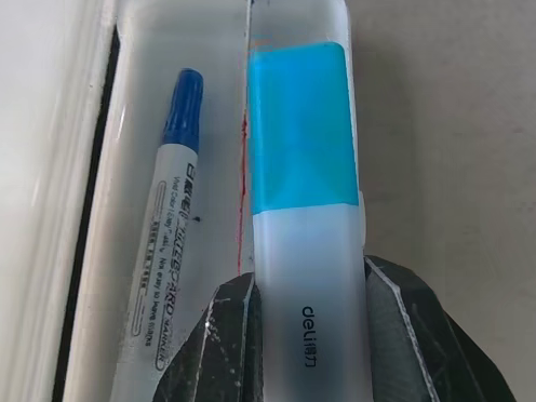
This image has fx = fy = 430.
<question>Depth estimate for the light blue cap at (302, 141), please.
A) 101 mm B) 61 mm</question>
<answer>A) 101 mm</answer>
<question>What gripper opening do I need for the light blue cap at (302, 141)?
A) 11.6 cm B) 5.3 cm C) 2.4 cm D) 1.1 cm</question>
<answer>C) 2.4 cm</answer>
